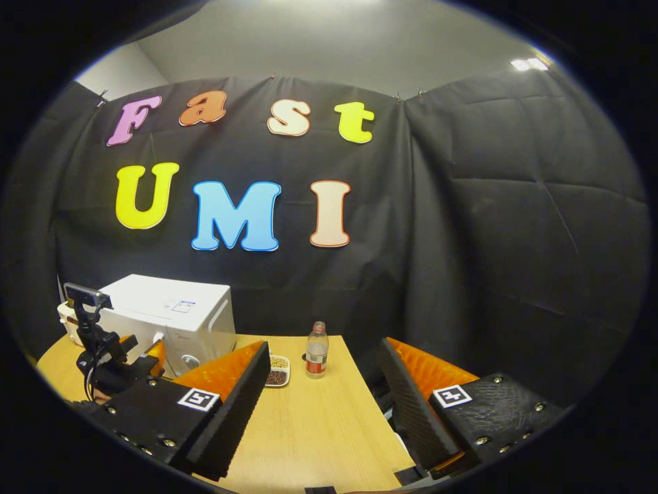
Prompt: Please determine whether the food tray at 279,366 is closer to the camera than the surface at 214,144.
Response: Yes

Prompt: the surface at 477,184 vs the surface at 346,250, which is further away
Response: The surface at 346,250

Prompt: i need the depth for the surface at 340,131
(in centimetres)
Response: About 85.2 centimetres

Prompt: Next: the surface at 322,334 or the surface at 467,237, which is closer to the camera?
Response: The surface at 322,334

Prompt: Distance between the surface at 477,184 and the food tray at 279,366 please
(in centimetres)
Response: About 90.2 centimetres

